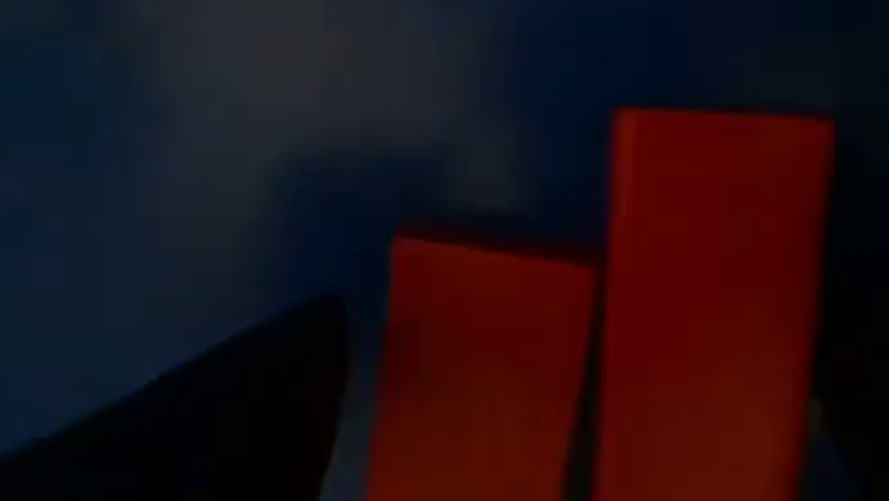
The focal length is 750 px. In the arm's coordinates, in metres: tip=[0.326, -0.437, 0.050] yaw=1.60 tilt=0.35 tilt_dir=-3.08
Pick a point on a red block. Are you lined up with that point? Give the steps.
Red block: pixel (721, 175)
Spot straight below the gripper: (582, 316)
Gap right in the image ≈ 0.019 m
Gap up in the image ≈ 0.020 m
Image right, in the arm's axes = (cos(yaw), sin(yaw)) = (cos(1.60), sin(1.60)) = (-0.029, 1.000)
Image up, in the arm's axes = (-sin(yaw), cos(yaw)) = (-1.000, -0.029)
Move = gap right × image right + gap up × image up = 0.019 × (-0.029, 1.000) + 0.020 × (-1.000, -0.029) = (-0.021, 0.018) m
Target = tip + move = (0.326, -0.437) + (-0.021, 0.018) = (0.305, -0.419) m
Length of the move = √((-0.021)² + 0.018²) = 0.028 m
Lined up (within 0.02 m)? 0.028 ≥ 0.02, so no
